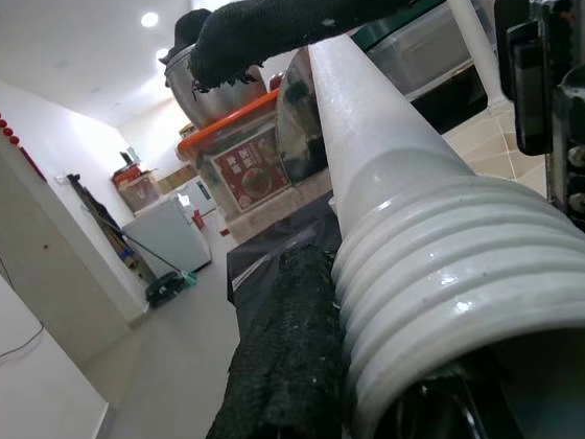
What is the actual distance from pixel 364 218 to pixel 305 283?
0.051ft

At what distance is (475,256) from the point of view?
0.199ft

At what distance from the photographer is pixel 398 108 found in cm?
14.3

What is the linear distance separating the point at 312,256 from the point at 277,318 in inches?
0.90

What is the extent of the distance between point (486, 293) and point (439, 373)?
13 millimetres

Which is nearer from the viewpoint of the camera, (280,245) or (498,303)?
(498,303)

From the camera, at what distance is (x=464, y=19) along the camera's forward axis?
2.342ft

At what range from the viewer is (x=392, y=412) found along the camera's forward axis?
6.0cm

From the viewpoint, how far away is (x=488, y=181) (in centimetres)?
7.4

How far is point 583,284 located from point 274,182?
1209mm

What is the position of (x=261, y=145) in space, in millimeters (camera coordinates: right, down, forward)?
(-87, -212, 1236)

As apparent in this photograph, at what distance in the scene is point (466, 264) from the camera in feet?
0.196

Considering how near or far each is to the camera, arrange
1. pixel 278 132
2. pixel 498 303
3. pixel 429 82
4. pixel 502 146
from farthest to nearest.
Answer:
pixel 278 132, pixel 429 82, pixel 502 146, pixel 498 303

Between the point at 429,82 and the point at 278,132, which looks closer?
the point at 429,82

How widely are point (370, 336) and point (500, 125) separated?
0.716 meters

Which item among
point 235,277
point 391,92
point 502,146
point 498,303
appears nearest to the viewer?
point 498,303

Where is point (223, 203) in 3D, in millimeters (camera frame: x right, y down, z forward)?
(-203, -47, 1265)

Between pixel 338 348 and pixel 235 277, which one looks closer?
pixel 338 348

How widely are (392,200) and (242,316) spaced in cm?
56.4

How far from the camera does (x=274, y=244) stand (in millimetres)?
813

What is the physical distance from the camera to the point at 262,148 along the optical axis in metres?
1.238

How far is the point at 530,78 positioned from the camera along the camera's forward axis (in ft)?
0.347

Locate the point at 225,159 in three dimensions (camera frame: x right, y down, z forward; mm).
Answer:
(-192, -172, 1234)
